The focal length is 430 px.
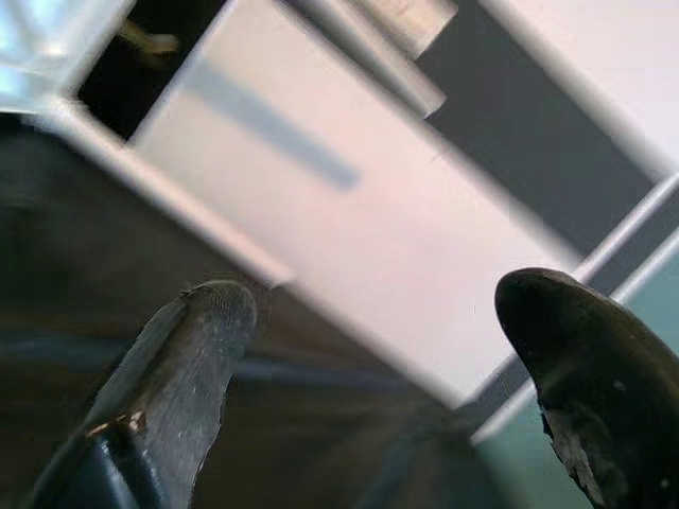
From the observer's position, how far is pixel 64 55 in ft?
1.465

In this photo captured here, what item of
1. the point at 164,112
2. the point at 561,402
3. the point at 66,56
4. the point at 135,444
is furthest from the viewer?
the point at 164,112

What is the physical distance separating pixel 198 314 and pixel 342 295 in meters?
0.732

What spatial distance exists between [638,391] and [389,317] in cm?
75.8

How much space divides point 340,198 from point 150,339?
72.2 cm

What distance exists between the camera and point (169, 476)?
2.47 inches

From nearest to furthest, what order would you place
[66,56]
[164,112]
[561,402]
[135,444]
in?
[135,444]
[561,402]
[66,56]
[164,112]

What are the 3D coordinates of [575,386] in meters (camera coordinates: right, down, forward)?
(0.041, 0.024, 0.074)

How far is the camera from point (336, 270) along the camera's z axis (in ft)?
2.615

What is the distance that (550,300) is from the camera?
0.082 m

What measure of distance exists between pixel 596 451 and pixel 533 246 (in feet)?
2.586

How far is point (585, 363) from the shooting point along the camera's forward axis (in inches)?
2.86

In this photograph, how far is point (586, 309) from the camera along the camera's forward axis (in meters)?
0.075

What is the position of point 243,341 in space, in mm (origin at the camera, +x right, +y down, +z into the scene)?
(-23, 22, 98)

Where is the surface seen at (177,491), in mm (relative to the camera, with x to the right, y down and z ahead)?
(-26, 38, 66)

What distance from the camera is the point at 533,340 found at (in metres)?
0.087

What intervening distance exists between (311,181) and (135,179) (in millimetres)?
318

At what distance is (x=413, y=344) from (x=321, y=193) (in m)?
0.334

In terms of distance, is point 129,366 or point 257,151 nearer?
point 129,366

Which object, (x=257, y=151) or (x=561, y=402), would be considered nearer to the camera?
(x=561, y=402)

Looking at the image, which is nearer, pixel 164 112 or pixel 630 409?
pixel 630 409

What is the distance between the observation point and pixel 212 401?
7.9 centimetres

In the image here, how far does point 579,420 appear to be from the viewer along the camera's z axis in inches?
2.87
